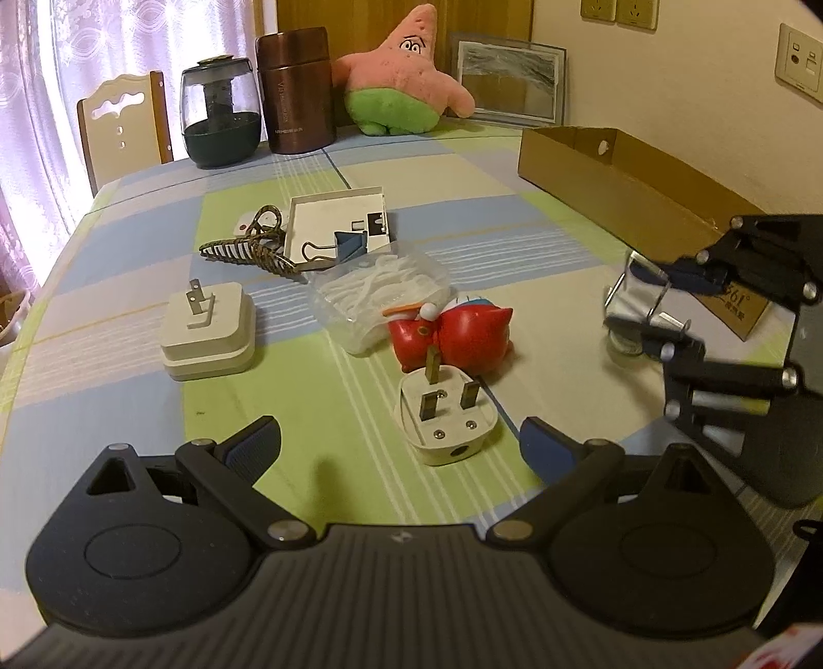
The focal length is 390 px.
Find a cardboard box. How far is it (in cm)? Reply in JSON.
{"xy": [656, 203], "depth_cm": 27.8}
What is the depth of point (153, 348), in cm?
23.3
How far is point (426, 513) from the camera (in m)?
0.163
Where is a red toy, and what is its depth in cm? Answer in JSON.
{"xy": [469, 333], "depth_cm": 19.7}
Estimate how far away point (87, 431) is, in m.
0.178
